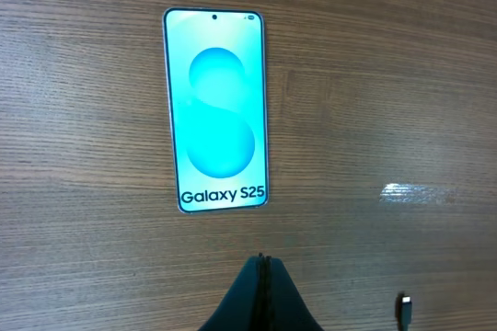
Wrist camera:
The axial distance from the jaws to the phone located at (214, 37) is 6 inches.
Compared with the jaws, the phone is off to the left.
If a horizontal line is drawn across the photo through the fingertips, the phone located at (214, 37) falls above it.
